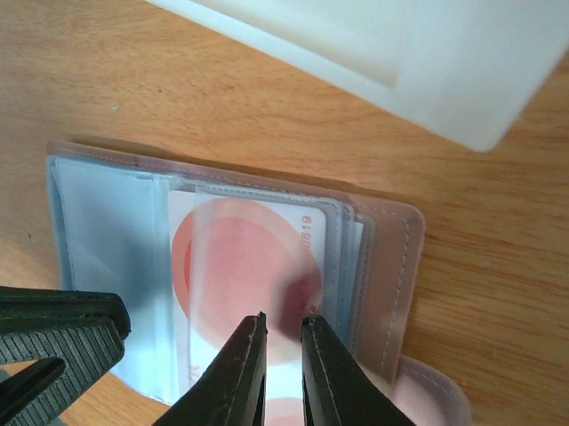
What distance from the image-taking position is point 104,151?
0.14 metres

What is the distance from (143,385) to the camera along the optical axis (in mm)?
148

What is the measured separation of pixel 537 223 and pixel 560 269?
10 millimetres

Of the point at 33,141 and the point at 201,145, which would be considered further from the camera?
the point at 33,141

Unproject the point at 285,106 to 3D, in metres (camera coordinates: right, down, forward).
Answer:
(0.001, -0.029, 0.096)

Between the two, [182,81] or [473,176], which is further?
[182,81]

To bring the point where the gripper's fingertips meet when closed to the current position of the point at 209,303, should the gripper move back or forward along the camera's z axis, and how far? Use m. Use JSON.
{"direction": "forward", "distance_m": 0.021}

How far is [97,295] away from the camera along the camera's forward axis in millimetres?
120

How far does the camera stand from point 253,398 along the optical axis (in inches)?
2.97

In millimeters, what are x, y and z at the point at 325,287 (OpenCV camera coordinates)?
(12, 21, 95)

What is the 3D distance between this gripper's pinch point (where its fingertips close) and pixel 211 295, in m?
0.03

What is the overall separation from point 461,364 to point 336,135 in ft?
0.21

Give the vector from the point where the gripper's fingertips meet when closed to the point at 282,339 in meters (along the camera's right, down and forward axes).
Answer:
(-0.001, 0.005, 0.009)

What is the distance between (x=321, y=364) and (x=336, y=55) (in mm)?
71

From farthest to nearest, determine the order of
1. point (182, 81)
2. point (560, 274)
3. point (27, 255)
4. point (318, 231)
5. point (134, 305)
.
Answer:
point (27, 255)
point (134, 305)
point (182, 81)
point (318, 231)
point (560, 274)

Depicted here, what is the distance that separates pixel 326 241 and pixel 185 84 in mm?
68

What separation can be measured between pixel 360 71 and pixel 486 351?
73mm

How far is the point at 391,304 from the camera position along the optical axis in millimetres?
90

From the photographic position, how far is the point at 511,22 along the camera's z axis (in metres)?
0.07

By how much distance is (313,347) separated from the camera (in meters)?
0.08

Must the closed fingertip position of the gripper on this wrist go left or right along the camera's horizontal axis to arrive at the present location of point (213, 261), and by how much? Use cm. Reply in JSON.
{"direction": "left", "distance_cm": 2.2}

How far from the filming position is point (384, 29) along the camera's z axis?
0.259 feet

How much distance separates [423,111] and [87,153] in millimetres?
134

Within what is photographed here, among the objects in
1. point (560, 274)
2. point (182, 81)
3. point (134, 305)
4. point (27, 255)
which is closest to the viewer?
point (560, 274)

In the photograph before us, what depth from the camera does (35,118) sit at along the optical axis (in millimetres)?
165

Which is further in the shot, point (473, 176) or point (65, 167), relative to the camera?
point (65, 167)

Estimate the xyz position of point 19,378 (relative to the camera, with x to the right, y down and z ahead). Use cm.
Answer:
(-8.7, 5.5, 11.4)
